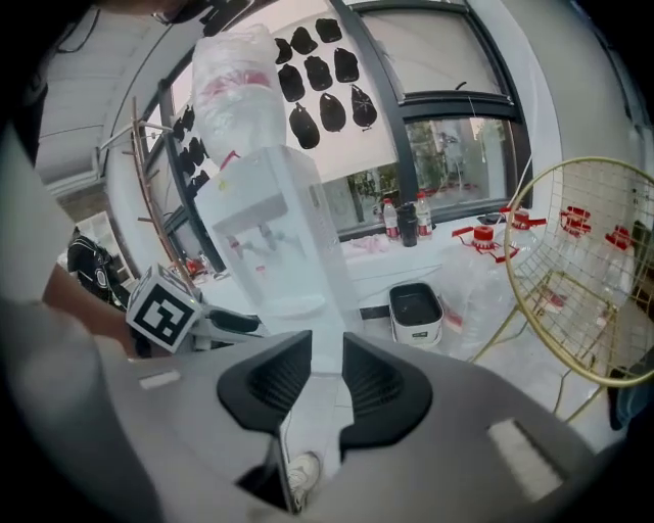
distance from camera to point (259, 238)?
38.9 cm.

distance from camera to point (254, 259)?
42.3 cm.

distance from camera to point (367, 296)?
78.2 cm.

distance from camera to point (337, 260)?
52.4 cm.

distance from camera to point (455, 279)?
43.2 cm.

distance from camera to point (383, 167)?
83.0 cm.

